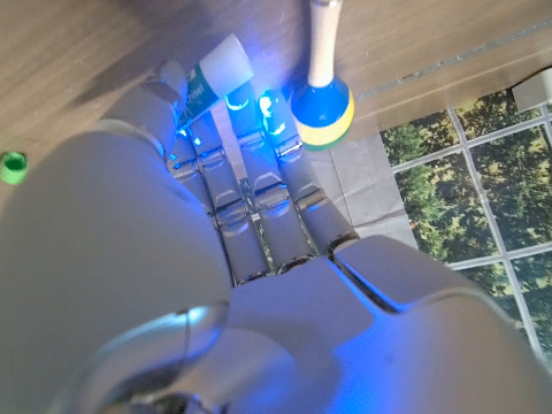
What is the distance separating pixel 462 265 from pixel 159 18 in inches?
23.46

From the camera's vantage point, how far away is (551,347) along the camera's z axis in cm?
49.3

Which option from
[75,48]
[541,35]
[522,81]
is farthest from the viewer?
[522,81]

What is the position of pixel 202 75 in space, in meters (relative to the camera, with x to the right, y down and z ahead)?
(-0.034, -0.056, 0.117)

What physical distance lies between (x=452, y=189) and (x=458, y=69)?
0.26 m

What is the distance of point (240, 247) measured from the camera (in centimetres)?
12.4

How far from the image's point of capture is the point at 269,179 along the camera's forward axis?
0.13m

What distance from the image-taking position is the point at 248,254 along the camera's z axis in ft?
0.40

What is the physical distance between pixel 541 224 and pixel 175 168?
625 mm

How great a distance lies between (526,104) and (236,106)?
0.57m

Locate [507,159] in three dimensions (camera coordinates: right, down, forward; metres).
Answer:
(0.407, -0.077, 0.511)

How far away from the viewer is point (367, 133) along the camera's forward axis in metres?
0.53

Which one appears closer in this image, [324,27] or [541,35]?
[324,27]

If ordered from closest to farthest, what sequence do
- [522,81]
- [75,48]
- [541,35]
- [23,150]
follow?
[75,48] → [23,150] → [541,35] → [522,81]

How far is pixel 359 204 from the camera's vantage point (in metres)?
0.56

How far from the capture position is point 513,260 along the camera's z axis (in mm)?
505

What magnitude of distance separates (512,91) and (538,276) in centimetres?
30.0

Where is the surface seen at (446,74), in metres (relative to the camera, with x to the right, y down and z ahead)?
(0.197, -0.143, 0.330)

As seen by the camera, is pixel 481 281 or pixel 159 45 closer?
pixel 159 45

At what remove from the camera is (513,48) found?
0.32 meters

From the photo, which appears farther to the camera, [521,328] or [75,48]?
[521,328]

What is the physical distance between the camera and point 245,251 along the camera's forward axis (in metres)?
0.12

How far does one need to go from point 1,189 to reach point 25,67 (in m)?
0.21
